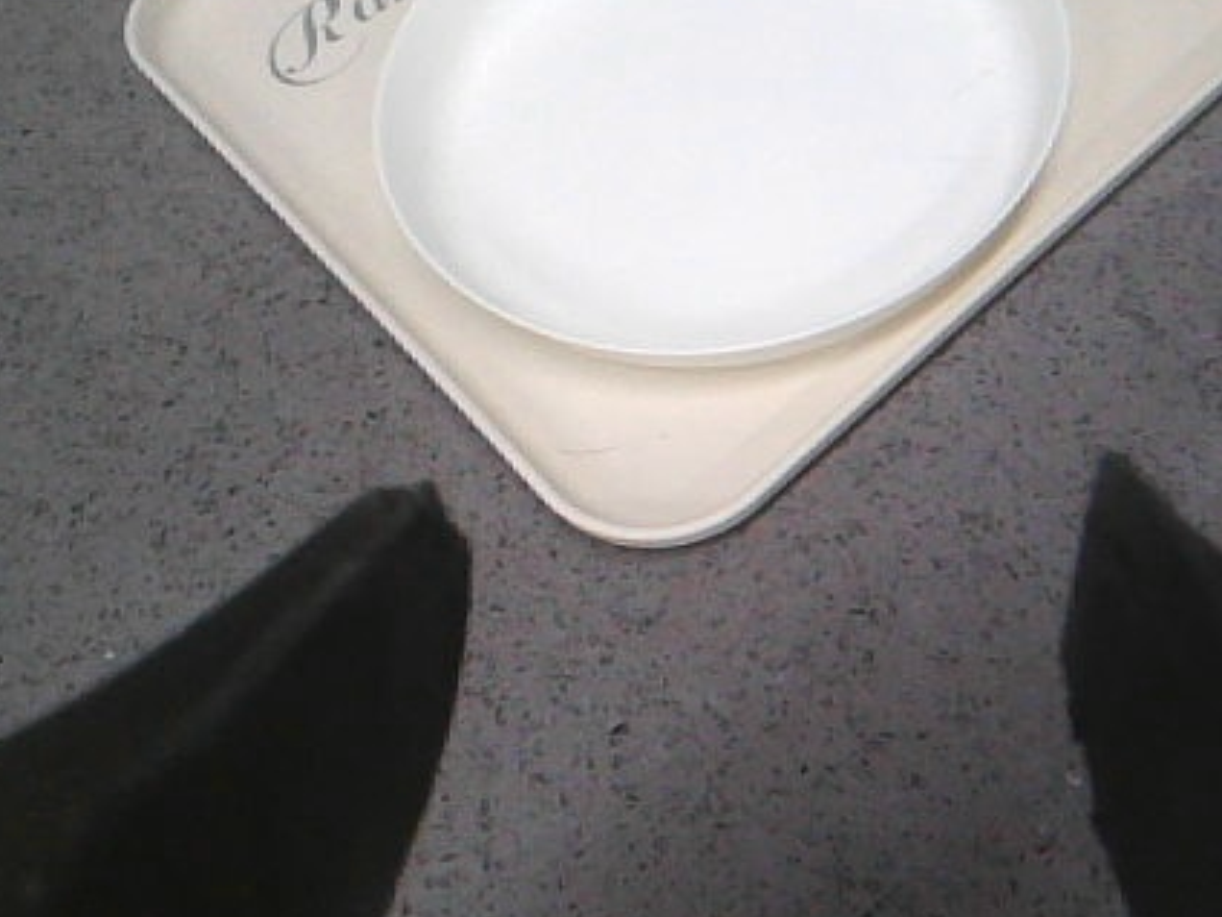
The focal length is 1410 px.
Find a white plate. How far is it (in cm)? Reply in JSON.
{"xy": [742, 85], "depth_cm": 38.7}
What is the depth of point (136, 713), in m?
0.08
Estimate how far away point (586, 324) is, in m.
0.34
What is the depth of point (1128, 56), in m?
0.38
